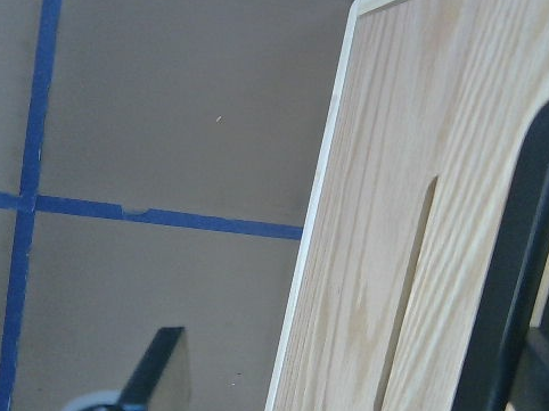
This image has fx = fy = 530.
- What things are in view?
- Grey surface, blue tape lines, pale wooden panel, dark gripper parts
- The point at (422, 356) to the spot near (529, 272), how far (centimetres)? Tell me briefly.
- Around 10.0 centimeters.
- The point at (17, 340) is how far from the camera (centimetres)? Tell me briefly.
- The point at (17, 340) sits about 34.2 centimeters away.
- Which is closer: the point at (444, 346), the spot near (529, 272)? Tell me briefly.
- The spot near (529, 272) is nearer the lens.
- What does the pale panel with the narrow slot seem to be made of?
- It seems to be made of wood, since it has visible grain.
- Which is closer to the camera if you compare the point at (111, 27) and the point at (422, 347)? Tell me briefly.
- The nearer one is the point at (422, 347).
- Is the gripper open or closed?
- It looks open, with a gap between the dark parts at the bottom and right edges.
